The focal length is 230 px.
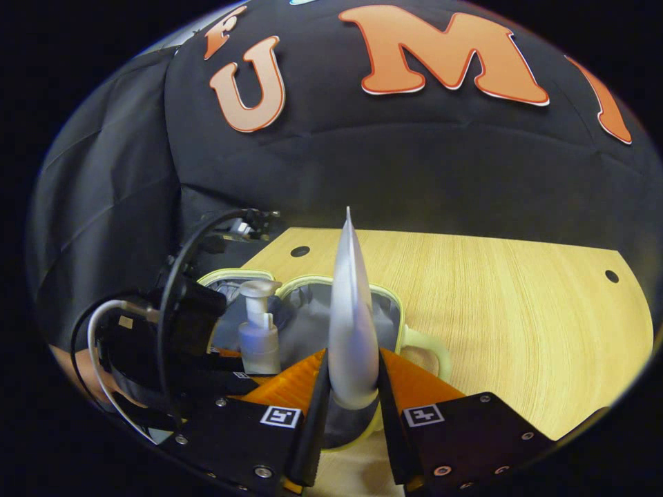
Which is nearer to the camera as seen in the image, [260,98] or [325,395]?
[325,395]

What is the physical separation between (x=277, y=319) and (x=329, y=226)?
37.1 cm

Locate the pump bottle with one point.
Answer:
[259, 331]

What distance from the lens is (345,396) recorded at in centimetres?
9.7

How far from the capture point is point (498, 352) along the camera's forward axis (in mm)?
210

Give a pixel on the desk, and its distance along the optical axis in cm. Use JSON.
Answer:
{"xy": [525, 304], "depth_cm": 25.8}

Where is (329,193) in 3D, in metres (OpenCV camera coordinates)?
(-0.006, -0.155, 0.538)

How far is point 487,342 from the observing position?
0.23 metres

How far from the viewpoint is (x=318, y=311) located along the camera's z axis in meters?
0.36

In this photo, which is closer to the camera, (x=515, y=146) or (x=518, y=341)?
(x=518, y=341)

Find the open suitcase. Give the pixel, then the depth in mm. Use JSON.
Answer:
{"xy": [388, 304], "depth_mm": 292}

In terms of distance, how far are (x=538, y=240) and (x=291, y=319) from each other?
0.59 meters

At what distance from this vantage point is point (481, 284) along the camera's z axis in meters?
0.33

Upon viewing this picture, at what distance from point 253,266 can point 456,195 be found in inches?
21.03

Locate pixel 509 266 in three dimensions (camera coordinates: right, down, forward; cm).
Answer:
(36.0, 4.0, 34.4)

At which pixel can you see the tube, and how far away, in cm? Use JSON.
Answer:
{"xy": [351, 331], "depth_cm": 10.3}

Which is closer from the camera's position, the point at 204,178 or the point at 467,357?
the point at 467,357

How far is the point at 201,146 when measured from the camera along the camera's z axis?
567 millimetres

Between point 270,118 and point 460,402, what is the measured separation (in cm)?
59.8

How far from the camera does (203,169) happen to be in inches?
25.02

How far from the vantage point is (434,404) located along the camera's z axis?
6.0cm
